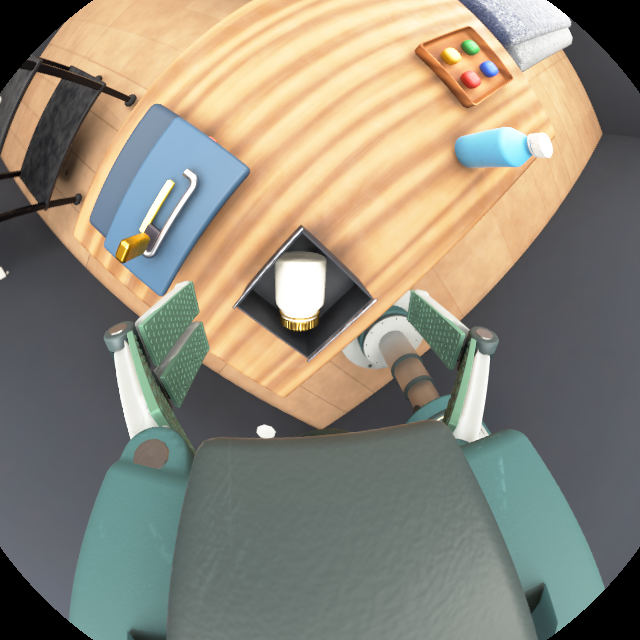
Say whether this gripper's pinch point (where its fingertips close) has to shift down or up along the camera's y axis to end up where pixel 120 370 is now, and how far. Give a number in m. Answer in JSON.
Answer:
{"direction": "down", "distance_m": 0.029}

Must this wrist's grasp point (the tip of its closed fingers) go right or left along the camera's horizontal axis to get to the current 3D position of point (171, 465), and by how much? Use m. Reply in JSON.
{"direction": "left", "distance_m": 0.022}

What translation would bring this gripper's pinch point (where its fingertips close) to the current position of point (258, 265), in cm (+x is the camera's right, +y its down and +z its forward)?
(-8.4, -7.7, 17.6)

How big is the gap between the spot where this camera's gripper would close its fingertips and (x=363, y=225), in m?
0.225

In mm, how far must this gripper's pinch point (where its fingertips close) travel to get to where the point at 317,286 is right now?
138

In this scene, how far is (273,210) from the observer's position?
314mm

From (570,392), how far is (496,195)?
102.6 cm

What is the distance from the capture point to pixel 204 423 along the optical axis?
1090 mm

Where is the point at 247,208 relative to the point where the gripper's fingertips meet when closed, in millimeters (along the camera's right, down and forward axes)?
(-95, -156, 133)

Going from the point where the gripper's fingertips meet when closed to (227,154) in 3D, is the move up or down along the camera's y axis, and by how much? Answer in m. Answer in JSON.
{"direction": "up", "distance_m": 0.187}

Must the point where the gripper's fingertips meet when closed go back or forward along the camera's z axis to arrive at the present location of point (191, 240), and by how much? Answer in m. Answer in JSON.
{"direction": "forward", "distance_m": 0.083}

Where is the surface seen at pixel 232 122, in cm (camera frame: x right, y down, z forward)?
(-12.6, -28.5, 24.0)

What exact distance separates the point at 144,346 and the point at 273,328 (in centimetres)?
22.2

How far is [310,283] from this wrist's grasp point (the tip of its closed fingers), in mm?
130

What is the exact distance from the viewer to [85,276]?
94.7 centimetres

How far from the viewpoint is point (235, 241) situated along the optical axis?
33.0 cm

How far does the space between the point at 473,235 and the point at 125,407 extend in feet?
5.114

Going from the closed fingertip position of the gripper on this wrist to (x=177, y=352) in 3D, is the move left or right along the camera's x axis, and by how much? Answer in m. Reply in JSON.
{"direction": "left", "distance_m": 0.082}

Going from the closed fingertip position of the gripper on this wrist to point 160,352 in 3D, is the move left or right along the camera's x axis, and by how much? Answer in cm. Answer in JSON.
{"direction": "left", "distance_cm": 7.9}

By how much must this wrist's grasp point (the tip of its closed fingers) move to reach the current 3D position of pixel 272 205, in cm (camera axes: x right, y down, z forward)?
(-5.8, -15.8, 13.5)
